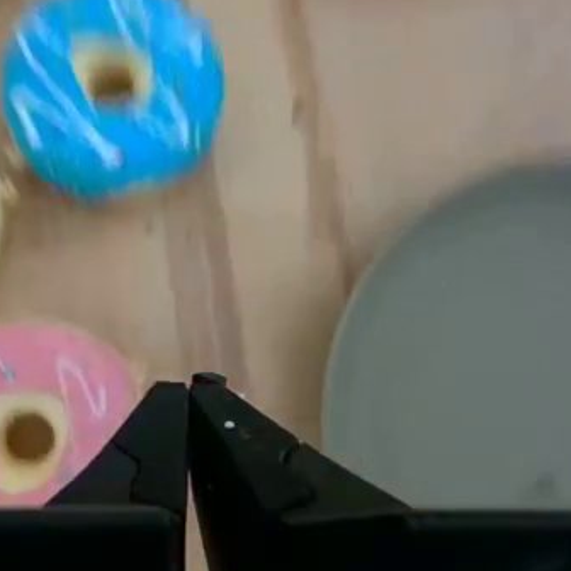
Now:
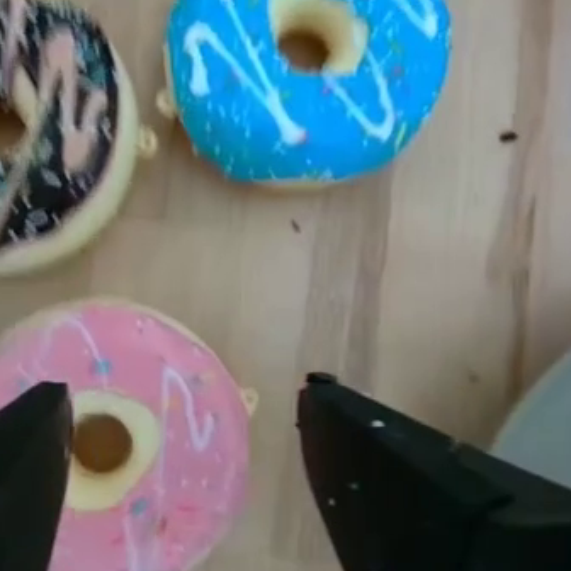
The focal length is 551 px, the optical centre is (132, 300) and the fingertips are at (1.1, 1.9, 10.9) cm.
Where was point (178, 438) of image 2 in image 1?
[80, 410]
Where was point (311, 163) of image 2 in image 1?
[135, 175]
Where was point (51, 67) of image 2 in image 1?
out of view
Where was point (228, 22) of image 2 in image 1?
[42, 86]
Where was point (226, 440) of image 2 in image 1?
[120, 402]
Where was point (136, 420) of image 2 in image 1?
[46, 408]
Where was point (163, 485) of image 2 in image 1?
[77, 449]
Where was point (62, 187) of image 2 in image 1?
out of view
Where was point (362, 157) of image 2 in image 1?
[173, 161]
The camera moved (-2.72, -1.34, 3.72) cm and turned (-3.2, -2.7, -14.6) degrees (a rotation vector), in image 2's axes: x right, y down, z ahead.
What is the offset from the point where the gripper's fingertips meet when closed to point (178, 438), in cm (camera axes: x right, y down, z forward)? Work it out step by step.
Match in image 1: (80, 410)
Lens distortion: small
Corrected for the turn = (80, 410) rotated by (3.2, 2.7, 14.6) degrees = (84, 365)
Shift in x = 84 − 178 = -94 px
Pixels from centre = 84 − 132 = -48 px
Depth = (focal length × move right − pixels from centre × move ahead) ÷ shift = (551 × (-2.72) − (-48) × 3.72) ÷ (-94) = (-1498.72 − (-178.56)) ÷ (-94) = -1320.16 ÷ (-94) = 14.0 cm
Right of the camera = (x − centre x) × depth ÷ focal length = (178 − 132) × 14.0 ÷ 551 = 1.2 cm
Down from the camera = (y − centre y) × depth ÷ focal length = (438 − 300) × 14.0 ÷ 551 = 3.5 cm
From the fingertips = (right, down, depth) − fingertips = (1.2, 3.5, 14.0) − (1.1, 1.9, 10.9) = (0.1, 1.6, 3.1) cm
Is that point where the fingertips would close? no
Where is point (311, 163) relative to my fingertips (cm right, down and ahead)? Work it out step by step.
Match in image 1: (135, 175)
Lens distortion: small
Corrected for the turn = (135, 175) rotated by (3.2, 2.7, 14.6) degrees = (197, 150)
Shift in x = 197 − 311 = -114 px
Pixels from centre = 197 − 132 = 65 px
Depth = (focal length × move right − pixels from centre × move ahead) ÷ shift = (551 × (-2.72) − 65 × 3.72) ÷ (-114) = (-1498.72 − 241.8) ÷ (-114) = -1740.52 ÷ (-114) = 15.3 cm
Right of the camera = (x − centre x) × depth ÷ focal length = (311 − 132) × 15.3 ÷ 551 = 5.0 cm
Down from the camera = (y − centre y) × depth ÷ focal length = (163 − 300) × 15.3 ÷ 551 = -3.8 cm
From the fingertips = (right, down, depth) − fingertips = (5.0, -3.8, 15.3) − (1.1, 1.9, 10.9) = (3.9, -5.7, 4.4) cm
Is that point where the fingertips would close? no
